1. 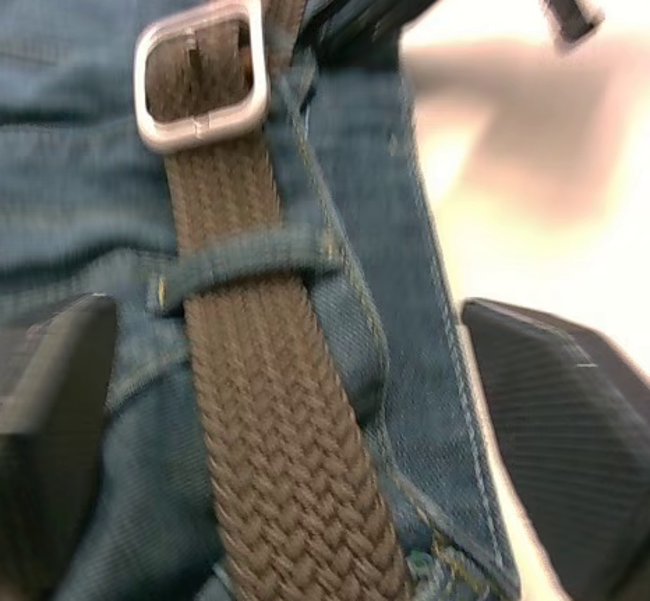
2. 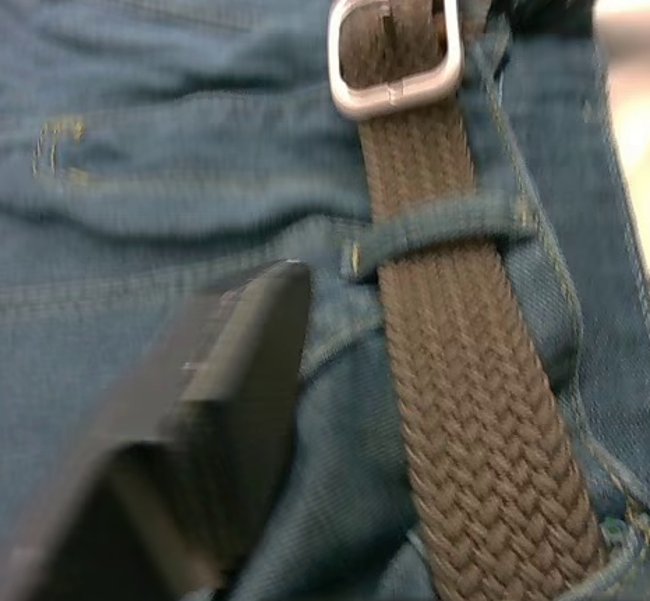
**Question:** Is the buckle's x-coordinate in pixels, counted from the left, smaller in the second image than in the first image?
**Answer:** no

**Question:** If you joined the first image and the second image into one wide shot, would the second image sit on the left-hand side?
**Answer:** yes

